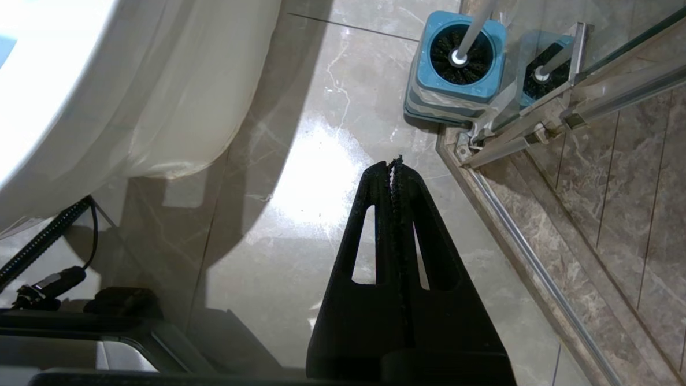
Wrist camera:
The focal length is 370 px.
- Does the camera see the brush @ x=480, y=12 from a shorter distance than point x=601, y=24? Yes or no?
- No.
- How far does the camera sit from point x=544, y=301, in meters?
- 0.546 m.
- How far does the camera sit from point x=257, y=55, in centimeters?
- 56.4 cm.
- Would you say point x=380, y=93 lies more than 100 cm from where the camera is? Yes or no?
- No.
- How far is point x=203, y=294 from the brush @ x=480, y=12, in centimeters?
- 53.4 cm.
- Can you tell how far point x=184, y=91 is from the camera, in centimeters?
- 39.3 cm.
